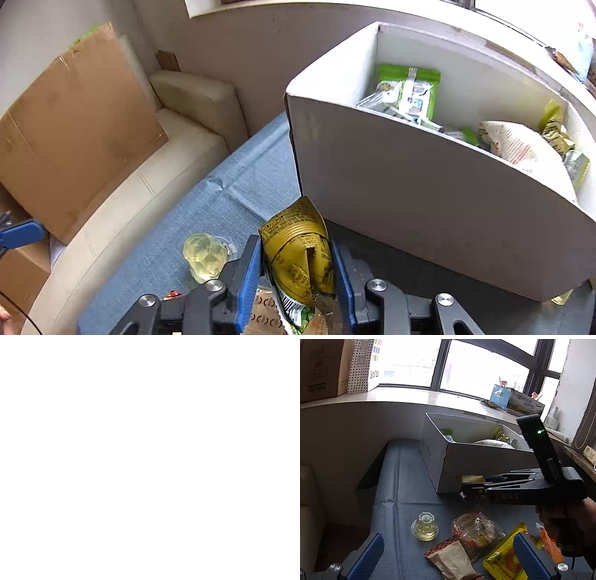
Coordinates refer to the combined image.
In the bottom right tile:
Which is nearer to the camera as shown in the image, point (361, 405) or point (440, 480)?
point (440, 480)

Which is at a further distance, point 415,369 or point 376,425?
point 415,369

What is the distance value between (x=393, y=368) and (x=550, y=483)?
108.4 cm

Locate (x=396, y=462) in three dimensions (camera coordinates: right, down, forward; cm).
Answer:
(-13.6, 0.6, 40.2)

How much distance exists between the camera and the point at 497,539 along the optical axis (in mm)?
240

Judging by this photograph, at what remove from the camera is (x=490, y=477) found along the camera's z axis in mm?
268

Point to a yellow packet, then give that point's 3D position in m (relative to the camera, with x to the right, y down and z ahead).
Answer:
(504,564), at (0.092, 0.163, 0.197)

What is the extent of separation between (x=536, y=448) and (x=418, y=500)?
0.234m

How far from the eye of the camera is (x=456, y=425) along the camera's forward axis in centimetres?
48.6

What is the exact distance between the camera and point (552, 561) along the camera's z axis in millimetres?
61

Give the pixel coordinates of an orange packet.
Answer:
(548,541)

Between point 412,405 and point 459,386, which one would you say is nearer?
point 412,405

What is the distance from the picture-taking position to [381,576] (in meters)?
0.156

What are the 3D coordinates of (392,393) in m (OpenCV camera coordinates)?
(-0.248, -0.309, 0.644)

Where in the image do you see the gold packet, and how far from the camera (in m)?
(471, 479), 0.263 m

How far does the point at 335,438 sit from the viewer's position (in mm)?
473

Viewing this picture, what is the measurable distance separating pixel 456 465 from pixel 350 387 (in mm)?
682

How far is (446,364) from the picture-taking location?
936mm

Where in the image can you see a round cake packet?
[474, 532]

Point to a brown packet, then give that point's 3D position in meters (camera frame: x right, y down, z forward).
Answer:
(453,563), at (0.008, 0.141, 0.182)

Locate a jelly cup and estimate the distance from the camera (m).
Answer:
[425,527], 0.231 m

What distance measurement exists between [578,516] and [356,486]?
723 mm

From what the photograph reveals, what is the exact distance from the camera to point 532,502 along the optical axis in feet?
0.505
